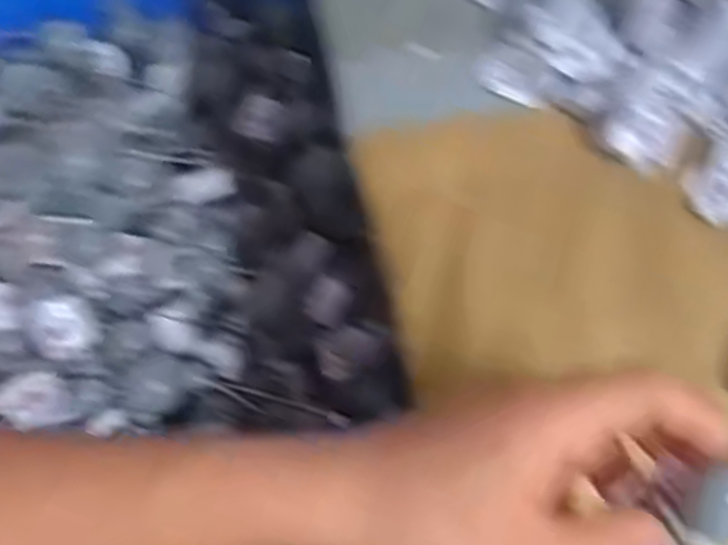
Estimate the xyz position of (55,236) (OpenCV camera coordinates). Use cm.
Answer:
(-18.4, -2.2, 53.7)

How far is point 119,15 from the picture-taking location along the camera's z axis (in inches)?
26.56

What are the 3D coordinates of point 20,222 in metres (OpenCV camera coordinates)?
(-0.205, -0.030, 0.539)

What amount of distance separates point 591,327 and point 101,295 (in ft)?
1.006

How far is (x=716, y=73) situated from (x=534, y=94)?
83 millimetres

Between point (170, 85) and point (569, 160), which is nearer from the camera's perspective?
point (569, 160)

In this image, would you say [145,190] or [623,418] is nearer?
[623,418]

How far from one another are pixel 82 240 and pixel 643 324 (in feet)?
1.112

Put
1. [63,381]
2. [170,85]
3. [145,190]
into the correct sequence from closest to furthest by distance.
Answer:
[63,381]
[145,190]
[170,85]

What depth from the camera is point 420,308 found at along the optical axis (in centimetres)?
37.7

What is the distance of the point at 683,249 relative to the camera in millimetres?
380

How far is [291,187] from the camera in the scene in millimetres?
643

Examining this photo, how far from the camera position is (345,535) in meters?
0.248

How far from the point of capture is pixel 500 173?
0.401 m

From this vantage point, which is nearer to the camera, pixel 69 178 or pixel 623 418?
pixel 623 418

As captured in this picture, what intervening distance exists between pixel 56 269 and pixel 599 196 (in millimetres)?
321

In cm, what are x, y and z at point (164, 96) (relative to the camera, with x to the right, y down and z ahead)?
(-14.4, -12.9, 64.4)

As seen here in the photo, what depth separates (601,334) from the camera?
37.0 centimetres

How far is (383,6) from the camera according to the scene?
0.432 m

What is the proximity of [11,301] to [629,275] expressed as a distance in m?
0.347

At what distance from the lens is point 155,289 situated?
1.819 ft

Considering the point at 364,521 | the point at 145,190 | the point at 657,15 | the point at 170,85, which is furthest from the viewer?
the point at 170,85

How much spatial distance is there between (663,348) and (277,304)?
0.945ft
